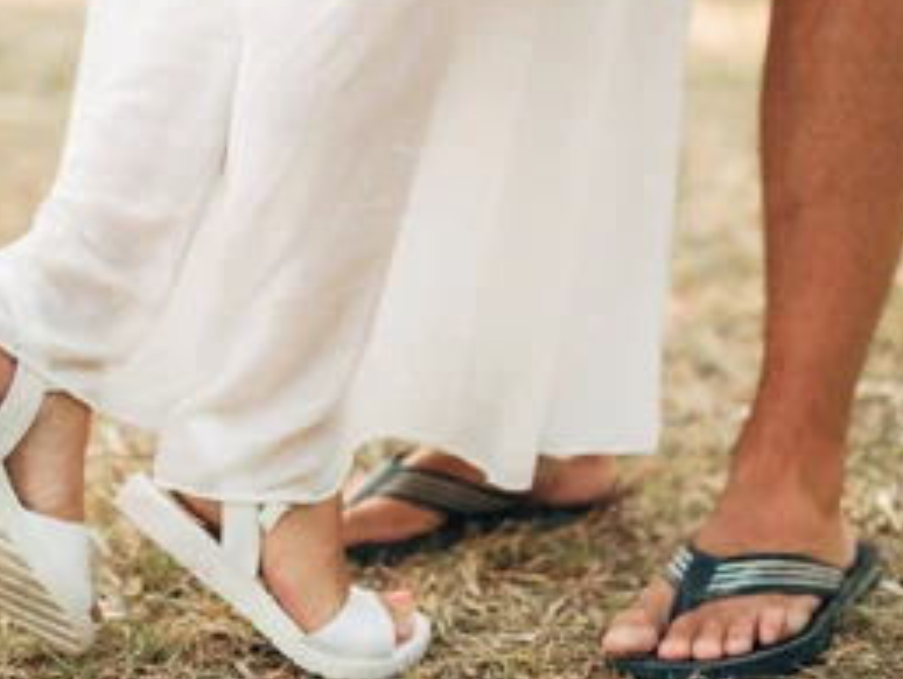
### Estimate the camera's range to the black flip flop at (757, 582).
The depth is 1.73 m.

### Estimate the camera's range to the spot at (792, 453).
The depth is 1.76 m.

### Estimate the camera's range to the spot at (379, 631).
The depth is 1.70 m.

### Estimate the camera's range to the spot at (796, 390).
The depth is 1.75 m.

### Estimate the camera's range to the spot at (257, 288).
The depth is 1.62 m.

